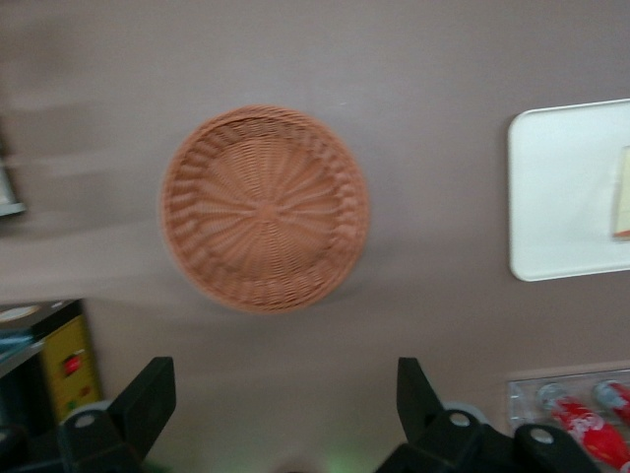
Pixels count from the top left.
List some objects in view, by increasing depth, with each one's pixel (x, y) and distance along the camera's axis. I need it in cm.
1. black and yellow box: [48, 371]; 52.9 cm
2. red soda bottle: [597, 436]; 54.2 cm
3. round wicker basket: [265, 209]; 57.9 cm
4. white tray: [565, 162]; 58.1 cm
5. clear plastic tray: [523, 407]; 66.3 cm

